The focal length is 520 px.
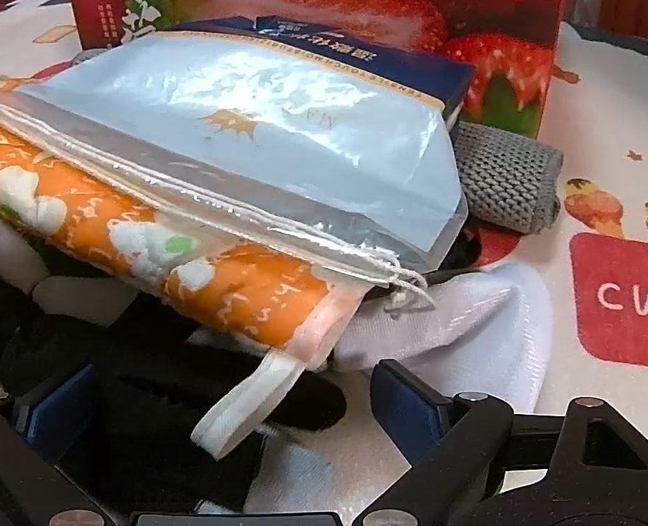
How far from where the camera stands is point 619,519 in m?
0.05

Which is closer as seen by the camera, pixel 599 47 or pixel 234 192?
pixel 234 192

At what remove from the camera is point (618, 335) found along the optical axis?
0.662 ft

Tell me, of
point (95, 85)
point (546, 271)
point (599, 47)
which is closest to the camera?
point (95, 85)

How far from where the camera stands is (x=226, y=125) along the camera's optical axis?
17.2cm

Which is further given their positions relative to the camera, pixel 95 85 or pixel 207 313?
pixel 95 85

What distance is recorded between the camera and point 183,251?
136 millimetres

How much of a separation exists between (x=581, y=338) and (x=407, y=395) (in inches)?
4.85

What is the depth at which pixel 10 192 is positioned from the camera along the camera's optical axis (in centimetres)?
14.6

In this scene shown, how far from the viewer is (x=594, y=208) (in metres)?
0.26

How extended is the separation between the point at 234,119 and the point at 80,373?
0.330ft

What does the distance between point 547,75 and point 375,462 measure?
0.684 feet

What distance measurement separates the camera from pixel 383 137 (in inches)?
6.86

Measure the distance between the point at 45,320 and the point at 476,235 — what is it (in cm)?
18.5

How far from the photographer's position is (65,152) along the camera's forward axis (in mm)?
152

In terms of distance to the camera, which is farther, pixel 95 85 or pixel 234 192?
pixel 95 85

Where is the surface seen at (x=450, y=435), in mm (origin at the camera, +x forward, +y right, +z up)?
(83, 21, -28)

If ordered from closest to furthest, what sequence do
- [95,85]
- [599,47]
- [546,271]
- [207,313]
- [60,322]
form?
[207,313]
[60,322]
[95,85]
[546,271]
[599,47]

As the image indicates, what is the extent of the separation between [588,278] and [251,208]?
16.6 cm

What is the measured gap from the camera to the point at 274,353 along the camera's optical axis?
0.421 ft

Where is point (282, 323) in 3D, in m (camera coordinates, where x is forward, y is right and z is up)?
(0.127, -0.010, -0.015)

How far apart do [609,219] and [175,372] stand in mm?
229

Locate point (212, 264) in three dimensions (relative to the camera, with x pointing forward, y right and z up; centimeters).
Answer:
(13.4, -2.9, -0.1)
